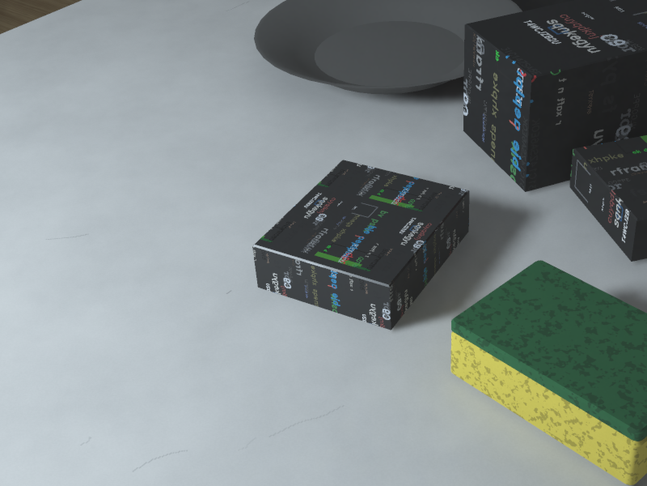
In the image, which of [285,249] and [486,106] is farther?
[486,106]

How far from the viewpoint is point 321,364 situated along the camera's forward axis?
0.465 m

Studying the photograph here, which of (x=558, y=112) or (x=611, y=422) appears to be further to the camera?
(x=558, y=112)

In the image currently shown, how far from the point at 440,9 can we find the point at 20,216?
356 millimetres

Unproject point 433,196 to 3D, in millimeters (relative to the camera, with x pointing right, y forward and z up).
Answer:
(57, 523, 24)

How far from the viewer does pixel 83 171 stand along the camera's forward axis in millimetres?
623

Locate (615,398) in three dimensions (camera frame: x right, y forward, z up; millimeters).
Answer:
(114, 391, -60)

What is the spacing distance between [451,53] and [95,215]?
0.932ft

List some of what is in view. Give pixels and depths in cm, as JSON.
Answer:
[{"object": "plate", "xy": [373, 40], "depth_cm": 73.8}]

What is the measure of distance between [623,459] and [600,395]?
2.6cm

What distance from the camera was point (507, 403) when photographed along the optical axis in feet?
1.409

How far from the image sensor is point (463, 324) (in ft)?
1.420

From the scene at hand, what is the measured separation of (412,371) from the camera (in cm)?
45.7

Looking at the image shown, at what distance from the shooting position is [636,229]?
0.497 m

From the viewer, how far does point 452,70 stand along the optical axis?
2.265ft

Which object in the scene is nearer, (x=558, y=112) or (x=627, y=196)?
(x=627, y=196)

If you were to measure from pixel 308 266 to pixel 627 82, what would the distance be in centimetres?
21.0

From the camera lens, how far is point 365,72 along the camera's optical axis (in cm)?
69.7
